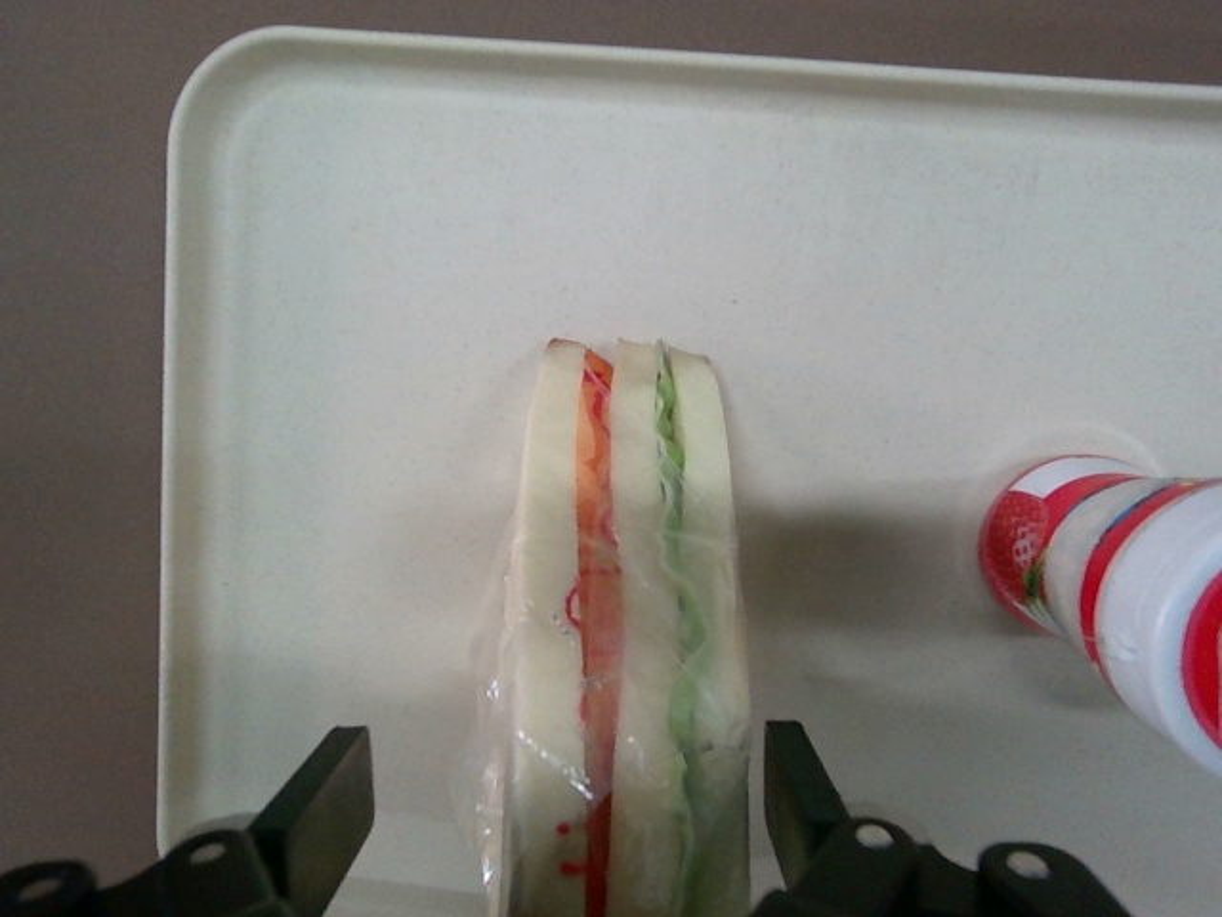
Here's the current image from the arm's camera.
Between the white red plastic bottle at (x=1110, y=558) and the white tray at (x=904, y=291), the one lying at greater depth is the white tray.
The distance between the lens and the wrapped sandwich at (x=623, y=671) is 13.2cm.
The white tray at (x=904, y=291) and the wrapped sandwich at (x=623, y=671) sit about 12.4cm from each other.
